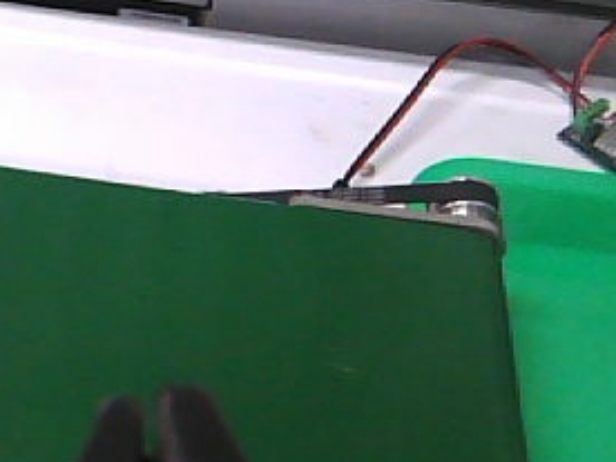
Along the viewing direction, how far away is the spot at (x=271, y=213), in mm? 400 millimetres.
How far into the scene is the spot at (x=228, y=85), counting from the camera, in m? 0.545 metres.
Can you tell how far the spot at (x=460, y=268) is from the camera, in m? 0.399 metres.
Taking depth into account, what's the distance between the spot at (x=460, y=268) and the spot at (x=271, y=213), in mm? 69 millimetres.
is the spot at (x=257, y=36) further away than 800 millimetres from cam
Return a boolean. False
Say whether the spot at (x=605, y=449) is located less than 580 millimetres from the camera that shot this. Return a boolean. True
